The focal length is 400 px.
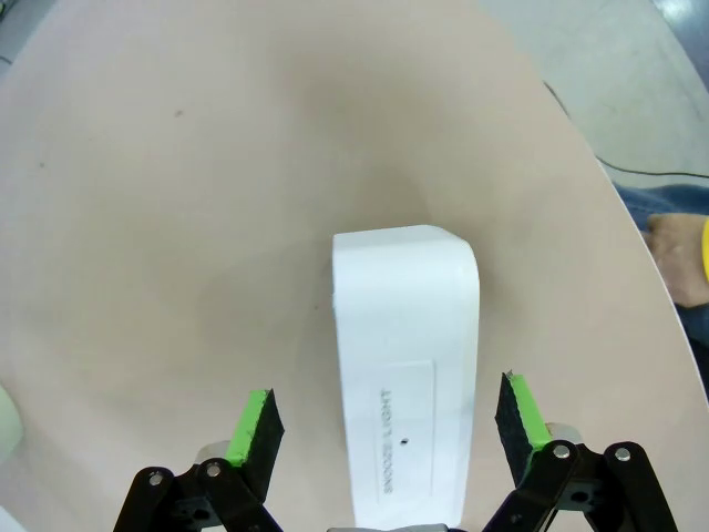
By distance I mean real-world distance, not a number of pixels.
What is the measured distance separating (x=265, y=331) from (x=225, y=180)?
3.20 inches

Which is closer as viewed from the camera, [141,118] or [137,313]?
[141,118]

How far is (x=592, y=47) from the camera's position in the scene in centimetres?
93.1

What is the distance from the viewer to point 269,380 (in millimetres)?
214

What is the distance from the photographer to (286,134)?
0.185m

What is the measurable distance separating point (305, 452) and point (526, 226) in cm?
18.2

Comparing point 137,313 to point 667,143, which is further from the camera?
point 667,143

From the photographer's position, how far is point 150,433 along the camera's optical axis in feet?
0.730

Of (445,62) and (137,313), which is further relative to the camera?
(137,313)

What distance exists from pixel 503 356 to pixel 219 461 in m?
0.169

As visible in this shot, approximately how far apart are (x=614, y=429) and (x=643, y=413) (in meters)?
0.028

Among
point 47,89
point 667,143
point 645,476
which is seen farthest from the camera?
point 667,143

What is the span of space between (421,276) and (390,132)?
91 mm

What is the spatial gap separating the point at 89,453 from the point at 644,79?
5.086 feet

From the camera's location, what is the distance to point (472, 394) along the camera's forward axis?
0.450 ft

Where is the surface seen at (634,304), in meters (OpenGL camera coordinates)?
(0.175, -0.020, -0.209)

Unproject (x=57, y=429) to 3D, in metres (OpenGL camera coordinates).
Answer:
(-0.223, -0.118, -0.224)

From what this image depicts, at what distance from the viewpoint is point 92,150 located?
0.182m

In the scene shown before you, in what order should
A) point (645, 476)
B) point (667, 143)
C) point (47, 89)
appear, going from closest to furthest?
1. point (645, 476)
2. point (47, 89)
3. point (667, 143)

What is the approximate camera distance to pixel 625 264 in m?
0.203

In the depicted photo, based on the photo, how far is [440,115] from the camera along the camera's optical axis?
0.184m

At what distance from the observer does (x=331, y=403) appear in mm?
218

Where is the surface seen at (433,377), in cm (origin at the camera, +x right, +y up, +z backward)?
(2.7, -3.6, -13.3)
